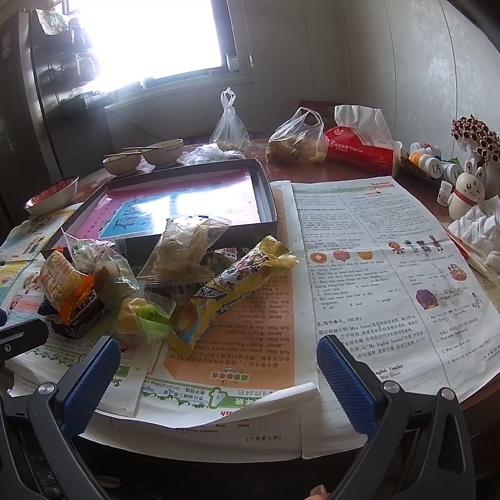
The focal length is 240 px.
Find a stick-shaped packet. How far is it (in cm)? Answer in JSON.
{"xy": [234, 285], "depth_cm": 16.6}
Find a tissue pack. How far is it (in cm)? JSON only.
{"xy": [360, 148], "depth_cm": 39.1}
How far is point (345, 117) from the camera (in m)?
0.402
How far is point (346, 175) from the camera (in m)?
0.397
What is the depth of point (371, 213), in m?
0.284
